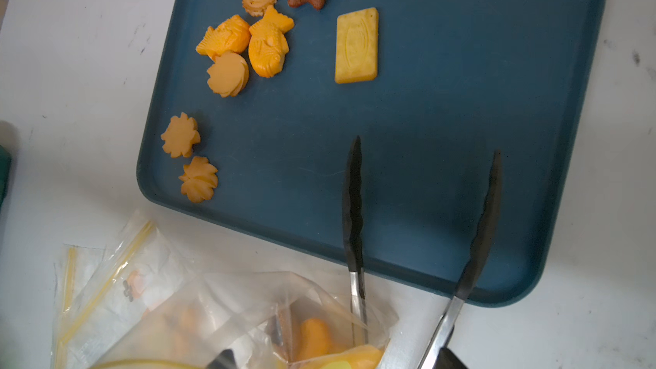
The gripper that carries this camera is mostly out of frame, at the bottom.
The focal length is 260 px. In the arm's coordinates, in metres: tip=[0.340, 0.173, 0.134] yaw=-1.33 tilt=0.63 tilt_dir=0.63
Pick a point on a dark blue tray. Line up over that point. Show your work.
Dark blue tray: at (456, 111)
Spot straight below the gripper: (371, 302)
Error right in the image ≈ 0.067 m
Error up in the image ≈ 0.139 m
Image right, in the arm's axes = (cos(yaw), sin(yaw)) = (cos(-1.33), sin(-1.33)) = (0.238, -0.971)
Image up, in the arm's axes = (-sin(yaw), cos(yaw)) = (0.971, 0.238)
Move = error right × image right + error up × image up = 0.067 × (0.238, -0.971) + 0.139 × (0.971, 0.238) = (0.151, -0.032) m
New position = tip + move = (0.340, 0.173) + (0.151, -0.032) = (0.491, 0.141) m
Length of the move = √(0.151² + (-0.032)²) = 0.154 m
Lined up before the move (within 0.02 m)? 0.154 ≥ 0.02, so no
